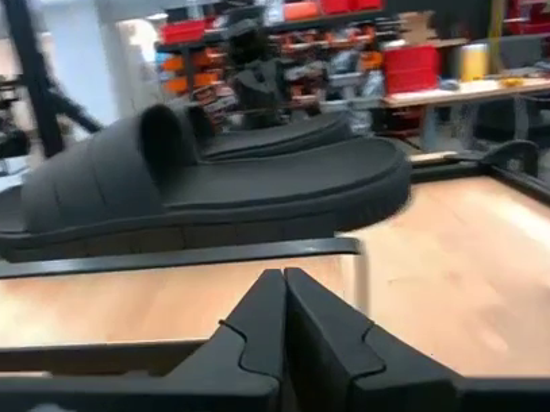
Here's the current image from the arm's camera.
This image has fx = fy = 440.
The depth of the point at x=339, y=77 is 87.2 in.
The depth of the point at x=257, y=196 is 8.6 in.
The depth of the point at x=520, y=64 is 98.9 in.
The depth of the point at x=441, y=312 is 16.0 in.
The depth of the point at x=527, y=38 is 101.0 in.
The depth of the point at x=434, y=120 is 97.1 in.
